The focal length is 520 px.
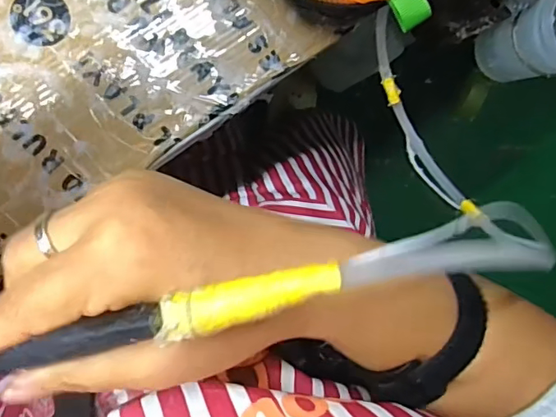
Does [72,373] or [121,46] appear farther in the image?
[121,46]

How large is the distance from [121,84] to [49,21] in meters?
0.056

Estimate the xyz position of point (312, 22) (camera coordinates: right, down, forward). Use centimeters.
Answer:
(2.2, -12.2, 33.5)

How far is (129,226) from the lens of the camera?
0.156 m

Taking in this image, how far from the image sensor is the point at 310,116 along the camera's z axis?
0.675 meters

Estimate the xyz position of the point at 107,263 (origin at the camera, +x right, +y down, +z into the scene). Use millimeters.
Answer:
(-49, 16, 153)

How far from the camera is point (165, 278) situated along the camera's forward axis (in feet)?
0.513

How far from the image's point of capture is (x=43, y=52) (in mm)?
311

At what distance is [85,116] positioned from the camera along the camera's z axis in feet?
1.037

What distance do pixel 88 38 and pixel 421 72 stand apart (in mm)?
1041

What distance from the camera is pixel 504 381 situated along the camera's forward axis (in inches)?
9.97

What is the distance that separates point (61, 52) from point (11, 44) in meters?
0.029

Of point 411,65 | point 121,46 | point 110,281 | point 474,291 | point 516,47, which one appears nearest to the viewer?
point 110,281

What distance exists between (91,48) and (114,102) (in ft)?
0.116

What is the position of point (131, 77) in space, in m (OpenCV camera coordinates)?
(-0.091, -0.081, 0.319)

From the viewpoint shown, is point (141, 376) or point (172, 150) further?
point (172, 150)

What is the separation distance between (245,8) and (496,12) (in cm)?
24.8

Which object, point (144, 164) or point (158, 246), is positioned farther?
point (144, 164)

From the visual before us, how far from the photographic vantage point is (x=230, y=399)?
213mm

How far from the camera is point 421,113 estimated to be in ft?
4.166

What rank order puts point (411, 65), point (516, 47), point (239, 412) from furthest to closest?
1. point (411, 65)
2. point (516, 47)
3. point (239, 412)

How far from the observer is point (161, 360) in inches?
6.75

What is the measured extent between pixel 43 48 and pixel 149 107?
0.072 meters
